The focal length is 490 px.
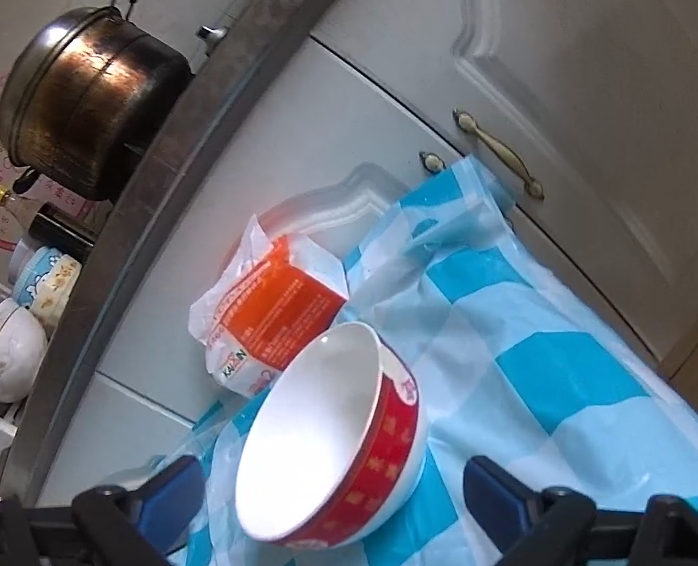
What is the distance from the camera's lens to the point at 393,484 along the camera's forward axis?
0.175 m

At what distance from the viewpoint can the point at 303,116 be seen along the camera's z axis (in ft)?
1.317

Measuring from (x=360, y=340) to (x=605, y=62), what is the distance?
0.408m

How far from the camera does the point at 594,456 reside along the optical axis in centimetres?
14.0

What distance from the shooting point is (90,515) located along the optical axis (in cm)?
7.2

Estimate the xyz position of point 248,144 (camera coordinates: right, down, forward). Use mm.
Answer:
(-83, -118, 403)

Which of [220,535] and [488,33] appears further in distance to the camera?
[488,33]

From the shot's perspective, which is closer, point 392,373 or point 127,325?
point 392,373

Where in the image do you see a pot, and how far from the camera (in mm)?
(85, 94), 488 mm

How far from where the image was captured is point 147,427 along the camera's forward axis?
488 mm

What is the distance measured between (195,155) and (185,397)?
0.809ft

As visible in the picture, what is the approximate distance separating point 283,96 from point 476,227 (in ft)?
0.675

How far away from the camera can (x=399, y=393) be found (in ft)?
0.608

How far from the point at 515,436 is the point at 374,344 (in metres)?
0.069

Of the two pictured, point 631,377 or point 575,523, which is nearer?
point 575,523

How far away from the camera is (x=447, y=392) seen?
224 millimetres

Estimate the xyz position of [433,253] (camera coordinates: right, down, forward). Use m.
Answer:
(0.051, -0.018, 0.299)

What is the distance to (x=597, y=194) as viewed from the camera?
1.538 ft
